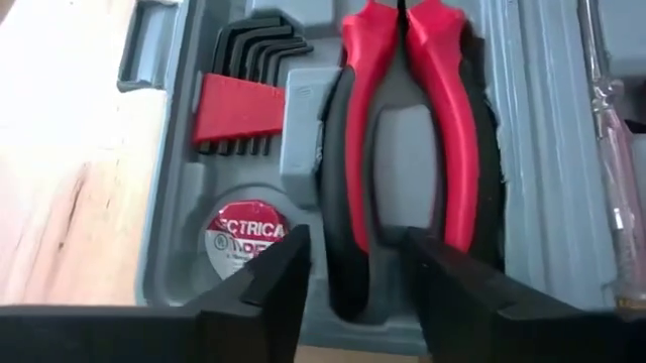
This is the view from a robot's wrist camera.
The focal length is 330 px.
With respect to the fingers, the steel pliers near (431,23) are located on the right.
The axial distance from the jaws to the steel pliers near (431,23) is 22mm.
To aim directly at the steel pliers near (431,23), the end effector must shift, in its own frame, up.
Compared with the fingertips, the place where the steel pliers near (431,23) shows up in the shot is higher.
